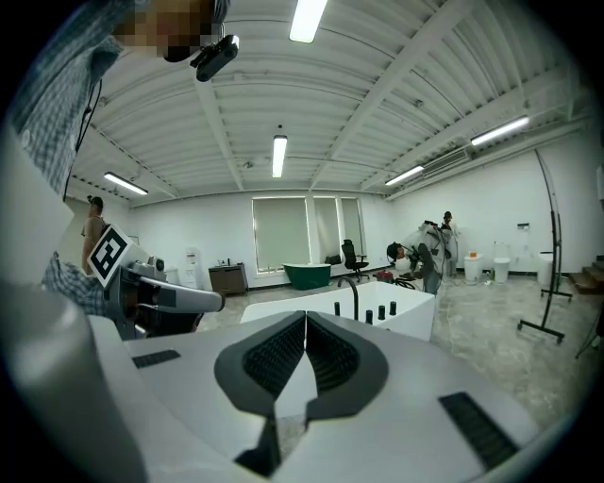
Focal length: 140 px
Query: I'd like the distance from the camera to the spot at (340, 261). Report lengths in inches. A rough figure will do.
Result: 171 in
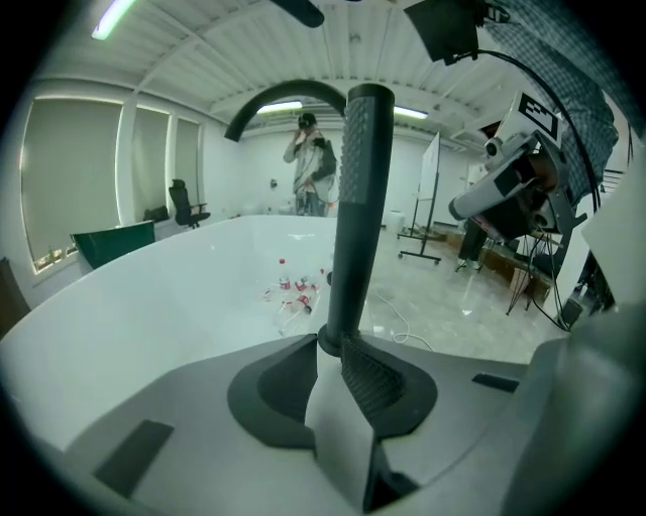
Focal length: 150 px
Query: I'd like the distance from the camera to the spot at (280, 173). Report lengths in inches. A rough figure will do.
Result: 152 in
